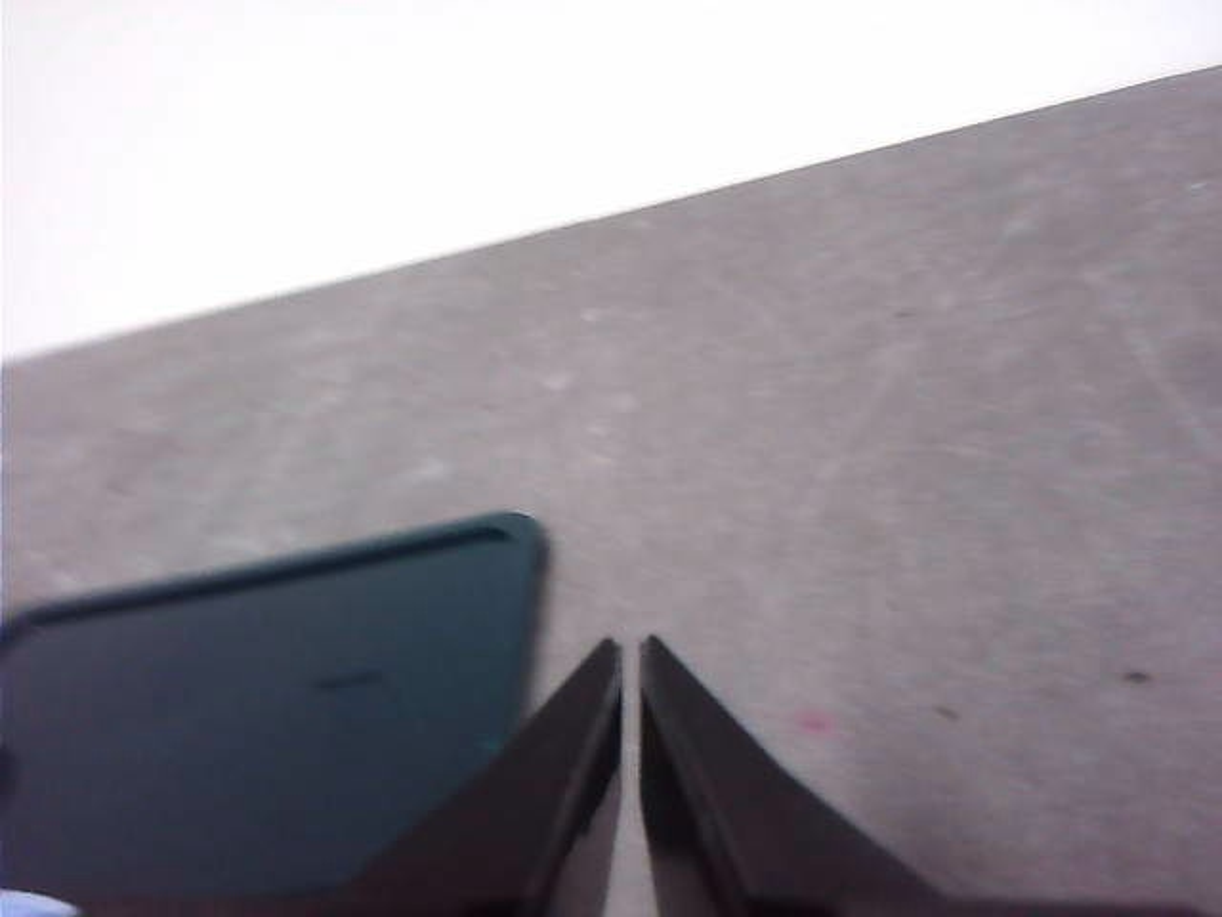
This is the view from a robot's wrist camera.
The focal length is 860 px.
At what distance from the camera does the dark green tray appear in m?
Around 0.301 m.
